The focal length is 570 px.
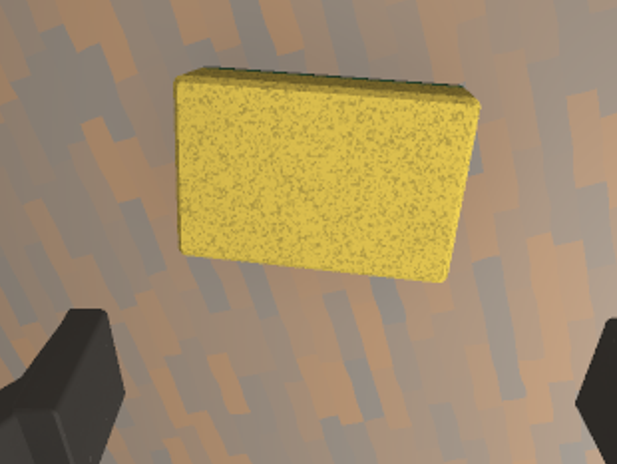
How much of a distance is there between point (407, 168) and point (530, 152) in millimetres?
59

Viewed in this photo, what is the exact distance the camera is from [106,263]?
0.843 feet

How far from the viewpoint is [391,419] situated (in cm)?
27.0

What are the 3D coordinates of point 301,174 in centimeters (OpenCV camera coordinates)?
(-0.3, -1.9, 19.7)

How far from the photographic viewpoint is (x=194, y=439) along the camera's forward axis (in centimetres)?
28.8

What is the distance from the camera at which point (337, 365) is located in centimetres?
26.3

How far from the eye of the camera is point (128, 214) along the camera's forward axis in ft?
0.811

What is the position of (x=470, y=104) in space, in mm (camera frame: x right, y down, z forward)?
(50, -39, 183)

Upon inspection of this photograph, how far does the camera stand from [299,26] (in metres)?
0.214

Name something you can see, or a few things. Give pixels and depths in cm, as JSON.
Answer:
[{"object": "sponge", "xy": [321, 170], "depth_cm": 19.6}]

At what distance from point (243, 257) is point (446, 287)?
0.295 feet

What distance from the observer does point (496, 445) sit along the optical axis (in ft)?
0.882

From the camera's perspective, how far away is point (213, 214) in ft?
0.674
